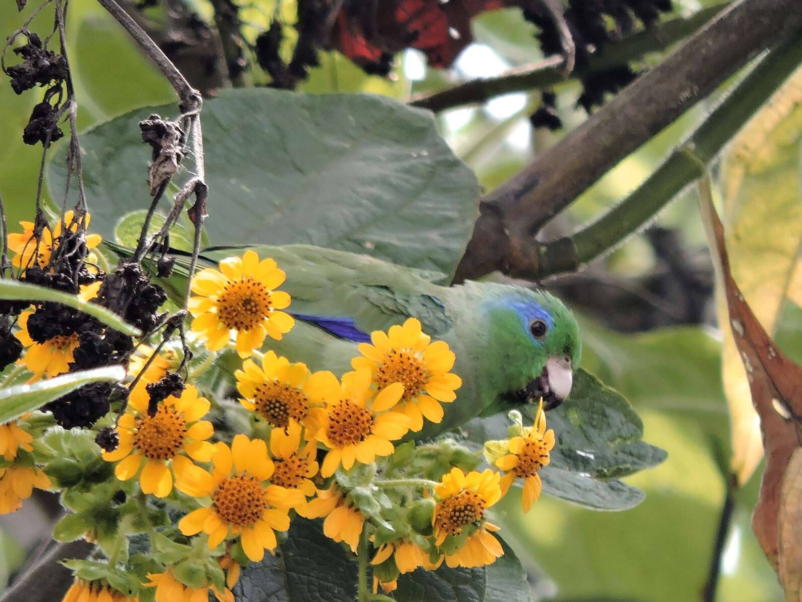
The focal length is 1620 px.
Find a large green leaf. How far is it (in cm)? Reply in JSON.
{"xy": [304, 177], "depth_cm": 45.1}
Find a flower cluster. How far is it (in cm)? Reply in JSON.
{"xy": [246, 458], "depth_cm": 33.8}
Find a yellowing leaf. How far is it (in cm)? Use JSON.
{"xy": [766, 240], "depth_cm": 50.7}
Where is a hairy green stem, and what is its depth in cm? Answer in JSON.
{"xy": [691, 151], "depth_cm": 45.4}
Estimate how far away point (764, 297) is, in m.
0.511
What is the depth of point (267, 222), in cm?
44.1
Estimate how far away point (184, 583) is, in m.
0.334
